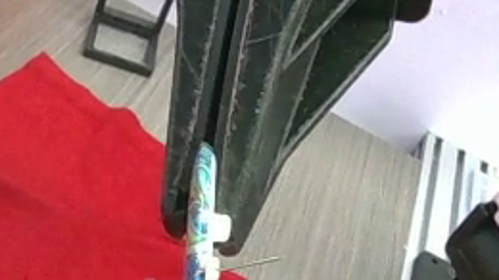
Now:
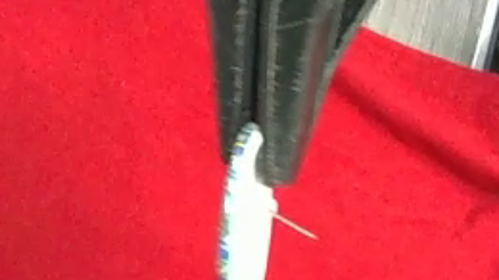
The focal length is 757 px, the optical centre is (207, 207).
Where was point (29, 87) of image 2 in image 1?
out of view
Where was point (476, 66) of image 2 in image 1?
out of view
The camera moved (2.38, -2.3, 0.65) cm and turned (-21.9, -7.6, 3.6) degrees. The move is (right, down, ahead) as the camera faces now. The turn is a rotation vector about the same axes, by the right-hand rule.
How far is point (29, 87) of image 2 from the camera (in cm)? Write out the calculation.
Same point in image 1: out of view, so can't triangulate
Depth by eye ≈ 48.5 cm
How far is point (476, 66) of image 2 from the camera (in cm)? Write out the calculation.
Same point in image 1: out of view, so can't triangulate
Depth by eye ≈ 57.9 cm
